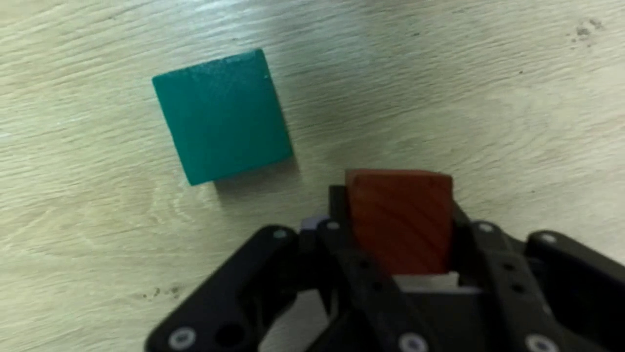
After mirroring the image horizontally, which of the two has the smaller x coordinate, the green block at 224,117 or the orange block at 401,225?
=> the orange block
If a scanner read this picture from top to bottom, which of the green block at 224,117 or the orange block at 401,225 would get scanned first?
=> the green block
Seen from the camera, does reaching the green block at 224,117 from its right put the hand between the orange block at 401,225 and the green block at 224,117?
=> yes
